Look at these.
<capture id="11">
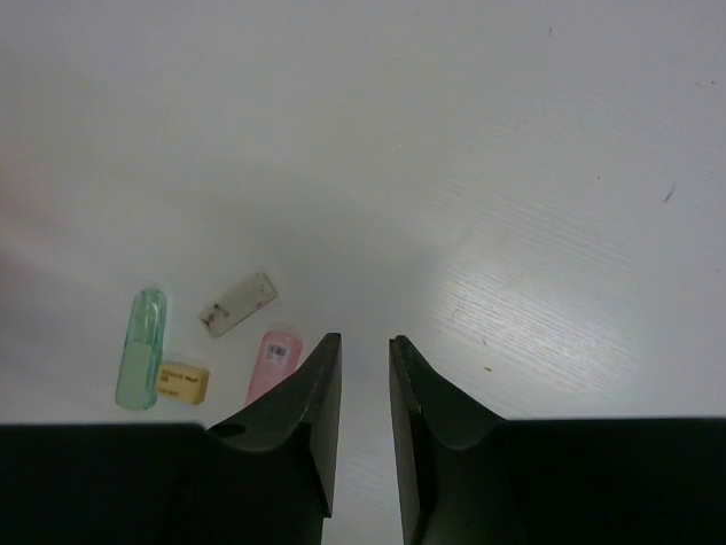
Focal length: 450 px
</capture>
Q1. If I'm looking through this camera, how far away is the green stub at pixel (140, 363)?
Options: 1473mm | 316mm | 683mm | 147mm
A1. 316mm

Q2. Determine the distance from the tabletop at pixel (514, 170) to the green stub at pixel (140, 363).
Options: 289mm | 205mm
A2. 289mm

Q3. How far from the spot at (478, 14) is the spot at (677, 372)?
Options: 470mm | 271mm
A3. 271mm

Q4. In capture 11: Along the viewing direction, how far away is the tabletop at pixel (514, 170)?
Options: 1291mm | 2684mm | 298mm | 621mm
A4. 298mm

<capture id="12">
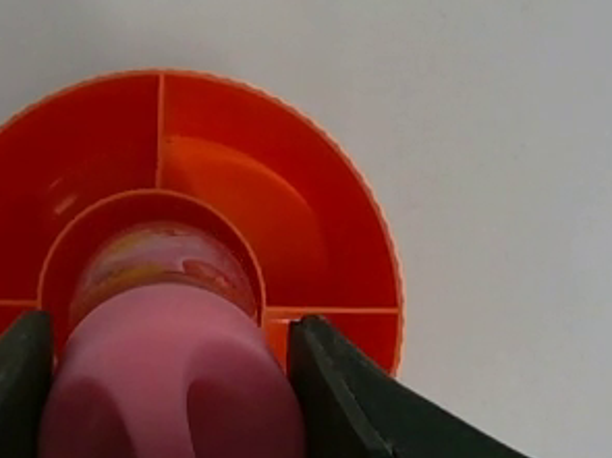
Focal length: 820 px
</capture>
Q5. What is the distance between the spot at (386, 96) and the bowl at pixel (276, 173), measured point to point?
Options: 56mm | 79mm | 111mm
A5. 111mm

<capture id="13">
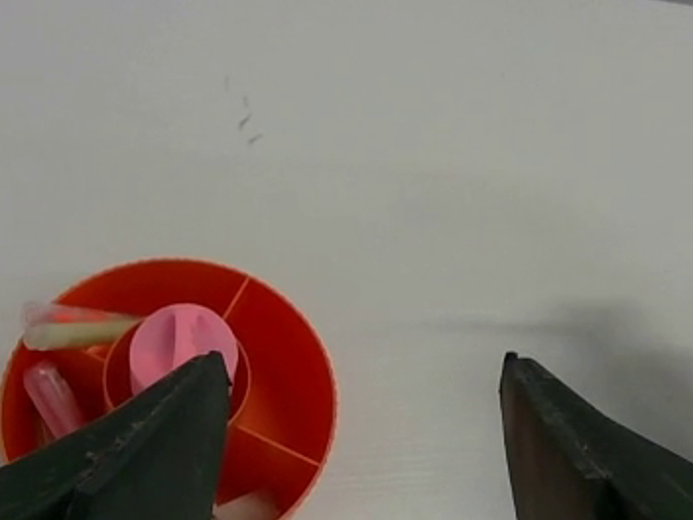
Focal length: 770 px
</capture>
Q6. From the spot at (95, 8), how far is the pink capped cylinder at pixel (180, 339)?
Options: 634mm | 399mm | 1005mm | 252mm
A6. 399mm

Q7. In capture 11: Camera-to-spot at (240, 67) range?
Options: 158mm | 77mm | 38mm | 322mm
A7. 322mm

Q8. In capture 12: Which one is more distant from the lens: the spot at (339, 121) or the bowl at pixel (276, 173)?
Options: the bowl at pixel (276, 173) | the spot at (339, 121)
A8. the spot at (339, 121)

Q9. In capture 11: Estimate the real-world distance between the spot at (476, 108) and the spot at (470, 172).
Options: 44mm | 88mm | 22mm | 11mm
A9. 44mm

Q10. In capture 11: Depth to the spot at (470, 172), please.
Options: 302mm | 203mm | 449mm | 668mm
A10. 302mm

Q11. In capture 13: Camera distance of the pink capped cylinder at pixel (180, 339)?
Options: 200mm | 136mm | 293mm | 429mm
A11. 293mm

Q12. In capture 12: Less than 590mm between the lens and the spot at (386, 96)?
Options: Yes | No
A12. Yes

